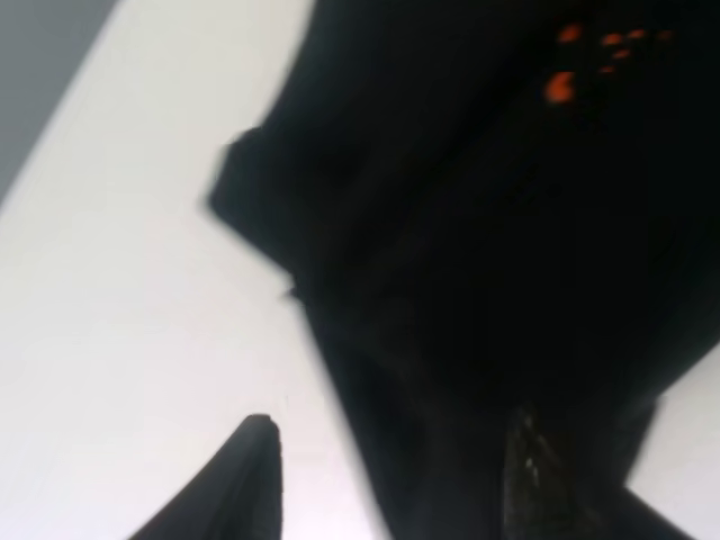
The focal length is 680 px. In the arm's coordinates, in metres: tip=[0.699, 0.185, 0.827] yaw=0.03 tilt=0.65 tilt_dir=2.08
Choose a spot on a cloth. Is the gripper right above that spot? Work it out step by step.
Cloth: at (473, 249)
Spot straight below the gripper: (469, 419)
Gap right in the image ≈ 0.004 m
Gap up in the image ≈ 0.049 m
Image right, in the arm's axes = (cos(yaw), sin(yaw)) = (cos(0.03), sin(0.03)) = (1.000, 0.030)
Image up, in the arm's axes = (-sin(yaw), cos(yaw)) = (-0.030, 1.000)
Move = gap right × image right + gap up × image up = 0.004 × (1.000, 0.030) + 0.049 × (-0.030, 1.000) = (0.003, 0.049) m
New position = tip + move = (0.699, 0.185) + (0.003, 0.049) = (0.702, 0.234) m
Distance to move = √(0.003² + 0.049²) = 0.049 m
Lined up (within 0.02 m)? 0.049 ≥ 0.02, so no
